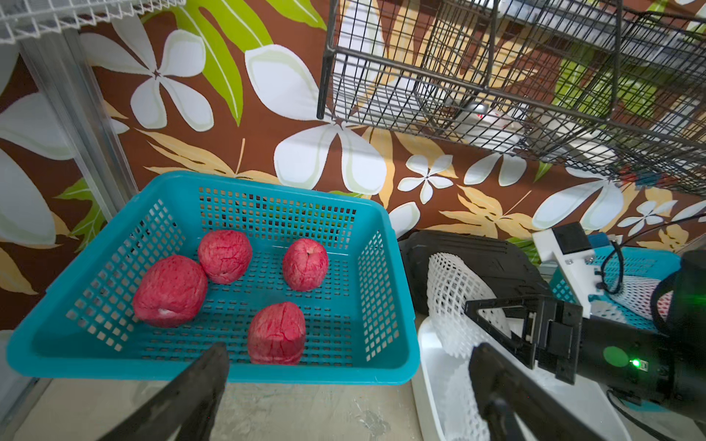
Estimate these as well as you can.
Question: Work out how far point 77,275 is from the camera's viewpoint. Measure in meters. Answer in a sentence.
Answer: Point 77,275 appears at a camera distance of 0.24 m.

Question: Point 128,394 — depth? Measure in meters. Answer in a sentence.
Answer: The range from the camera to point 128,394 is 0.26 m.

Question: For this image, is the camera closer to point 115,64 or not, when compared with point 435,237? Answer yes or no.
Answer: Yes

